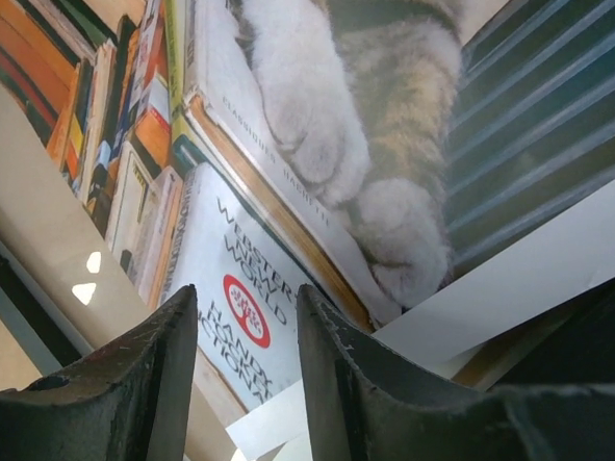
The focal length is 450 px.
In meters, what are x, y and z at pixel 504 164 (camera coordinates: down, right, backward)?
(-0.016, 0.048, -0.116)

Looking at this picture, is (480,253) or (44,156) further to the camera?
(44,156)

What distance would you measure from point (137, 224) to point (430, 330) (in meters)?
0.124

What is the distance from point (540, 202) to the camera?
0.373 ft

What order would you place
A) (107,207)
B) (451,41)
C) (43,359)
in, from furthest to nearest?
(43,359) → (107,207) → (451,41)

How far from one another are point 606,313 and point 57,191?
0.219 meters

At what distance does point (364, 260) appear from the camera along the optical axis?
139 millimetres

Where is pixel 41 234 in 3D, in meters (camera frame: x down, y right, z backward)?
(0.002, -0.142, -0.225)

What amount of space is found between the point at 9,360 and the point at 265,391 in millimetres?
207

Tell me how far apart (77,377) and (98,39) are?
6.08 inches

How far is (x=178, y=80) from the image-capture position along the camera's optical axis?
0.160 m

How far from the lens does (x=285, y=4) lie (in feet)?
0.441

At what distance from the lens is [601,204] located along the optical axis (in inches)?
4.26

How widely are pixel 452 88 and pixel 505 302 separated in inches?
2.24

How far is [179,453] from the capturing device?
10.2cm

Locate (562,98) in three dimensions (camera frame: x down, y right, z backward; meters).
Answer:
(-0.030, 0.057, -0.107)

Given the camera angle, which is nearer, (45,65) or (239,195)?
(239,195)

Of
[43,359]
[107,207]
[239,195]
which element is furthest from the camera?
[43,359]

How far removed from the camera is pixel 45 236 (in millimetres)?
223

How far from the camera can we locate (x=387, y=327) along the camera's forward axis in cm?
14.0

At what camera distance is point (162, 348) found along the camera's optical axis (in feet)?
0.292

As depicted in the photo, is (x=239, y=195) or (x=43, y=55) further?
(x=43, y=55)

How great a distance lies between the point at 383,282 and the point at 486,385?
3.9cm
